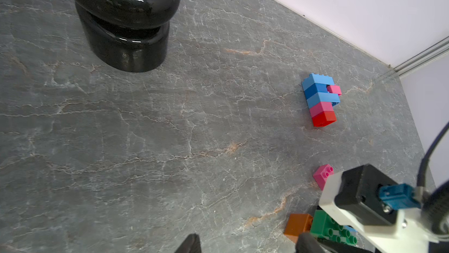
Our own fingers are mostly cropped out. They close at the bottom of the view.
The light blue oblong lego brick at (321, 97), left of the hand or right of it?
Right
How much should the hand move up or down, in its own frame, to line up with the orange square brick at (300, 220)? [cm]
Down: 12.6 cm
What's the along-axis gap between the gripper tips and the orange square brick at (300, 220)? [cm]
12.2 cm
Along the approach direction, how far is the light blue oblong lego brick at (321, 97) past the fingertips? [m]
0.297 m
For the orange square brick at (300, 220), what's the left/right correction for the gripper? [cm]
Right: 7.8 cm
